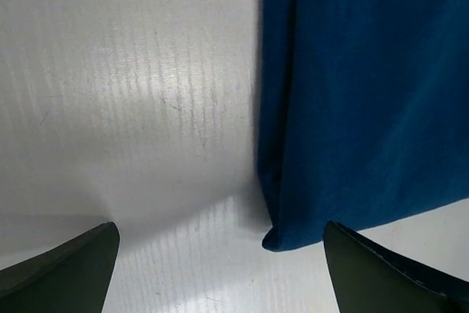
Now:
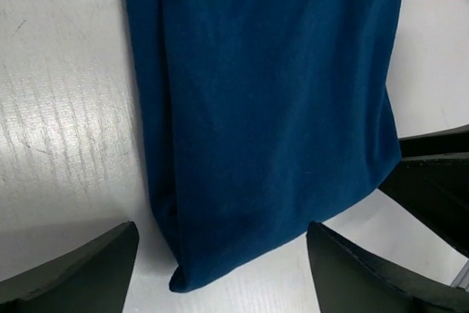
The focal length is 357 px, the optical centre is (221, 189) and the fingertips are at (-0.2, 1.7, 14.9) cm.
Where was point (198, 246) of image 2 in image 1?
[295, 212]
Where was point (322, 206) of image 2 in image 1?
[426, 196]
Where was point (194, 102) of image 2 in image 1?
[311, 77]
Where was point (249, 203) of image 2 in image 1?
[351, 181]
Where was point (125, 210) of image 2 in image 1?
[234, 169]
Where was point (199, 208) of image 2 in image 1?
[299, 177]
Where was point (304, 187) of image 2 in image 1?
[412, 174]
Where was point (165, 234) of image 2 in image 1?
[266, 196]
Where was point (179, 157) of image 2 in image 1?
[288, 127]
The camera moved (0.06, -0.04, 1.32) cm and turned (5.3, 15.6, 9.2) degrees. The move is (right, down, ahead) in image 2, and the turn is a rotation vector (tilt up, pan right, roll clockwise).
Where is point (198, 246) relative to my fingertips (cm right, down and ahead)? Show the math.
Match in image 1: (295, 212)
Lens distortion: small
With the camera's turn undone = (295, 212) rotated by (-5.3, -15.6, -9.2) degrees = (203, 240)
Disparity in y = 240 - 246 = -6 px, too small to triangulate
Depth by eye ≈ 15.4 cm
Right of the camera = (x - centre x) × depth / focal length = (198 - 221) × 15.4 / 357 = -1.0 cm
Down from the camera = (y - centre y) × depth / focal length = (246 - 189) × 15.4 / 357 = 2.5 cm
From the fingertips = (right, down, depth) - fingertips = (-1.0, 2.5, 15.4) - (-0.2, 1.7, 14.9) = (-0.8, 0.8, 0.5) cm
Between the fingers? yes
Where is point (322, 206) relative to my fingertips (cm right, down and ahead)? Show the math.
Match in image 1: (426, 196)
Lens distortion: small
With the camera's turn undone = (426, 196) rotated by (-5.3, -15.6, -9.2) degrees = (314, 204)
Disparity in x = 314 - 322 = -8 px, too small to triangulate
Depth by eye ≈ 20.6 cm
Right of the camera = (x - centre x) × depth / focal length = (322 - 221) × 20.6 / 357 = 5.8 cm
Down from the camera = (y - centre y) × depth / focal length = (206 - 189) × 20.6 / 357 = 1.0 cm
From the fingertips = (right, down, depth) - fingertips = (5.8, 1.0, 20.6) - (-0.2, 1.7, 14.9) = (6.0, -0.7, 5.7) cm
Between the fingers? no
